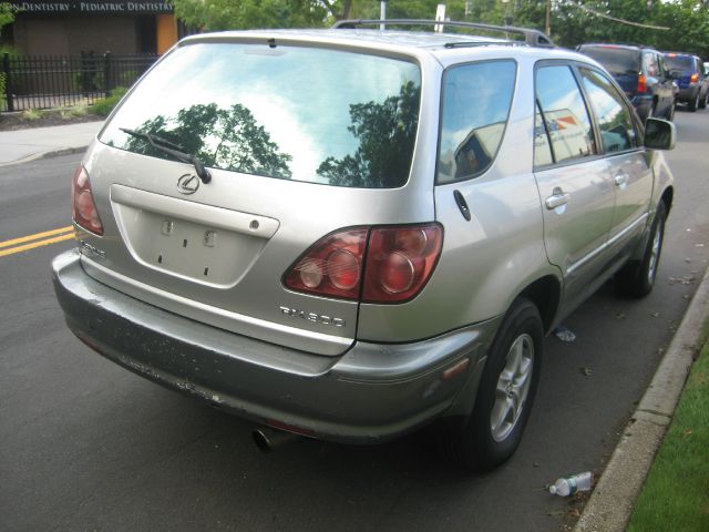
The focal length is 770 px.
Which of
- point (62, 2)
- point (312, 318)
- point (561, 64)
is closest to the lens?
point (312, 318)

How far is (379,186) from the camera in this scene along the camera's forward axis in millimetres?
2746

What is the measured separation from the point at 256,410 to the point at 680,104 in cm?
3151

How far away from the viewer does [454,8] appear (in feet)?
124

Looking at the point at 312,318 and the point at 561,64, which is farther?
the point at 561,64

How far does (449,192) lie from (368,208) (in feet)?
1.25

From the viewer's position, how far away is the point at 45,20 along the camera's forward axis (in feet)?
88.6

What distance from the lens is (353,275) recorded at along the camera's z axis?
2.71 metres

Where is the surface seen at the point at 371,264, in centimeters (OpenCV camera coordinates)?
(6, -1, 270)

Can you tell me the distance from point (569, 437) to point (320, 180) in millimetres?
2055

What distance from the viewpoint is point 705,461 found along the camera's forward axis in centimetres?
350

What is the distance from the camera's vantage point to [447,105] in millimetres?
3035

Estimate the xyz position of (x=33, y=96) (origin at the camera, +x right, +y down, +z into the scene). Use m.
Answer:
(-7.30, -3.85, 17.58)

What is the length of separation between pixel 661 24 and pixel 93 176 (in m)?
52.8

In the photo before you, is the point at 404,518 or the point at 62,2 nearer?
the point at 404,518

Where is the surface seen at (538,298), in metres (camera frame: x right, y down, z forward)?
(0.91, 0.16, 3.82)

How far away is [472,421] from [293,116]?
4.77 ft

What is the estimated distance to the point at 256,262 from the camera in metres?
2.82

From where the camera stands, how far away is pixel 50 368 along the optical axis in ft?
14.3

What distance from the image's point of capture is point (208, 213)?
291 centimetres

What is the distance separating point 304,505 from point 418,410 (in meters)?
0.77

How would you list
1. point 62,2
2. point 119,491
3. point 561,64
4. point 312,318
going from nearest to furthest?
point 312,318
point 119,491
point 561,64
point 62,2

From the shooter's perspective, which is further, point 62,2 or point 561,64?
point 62,2
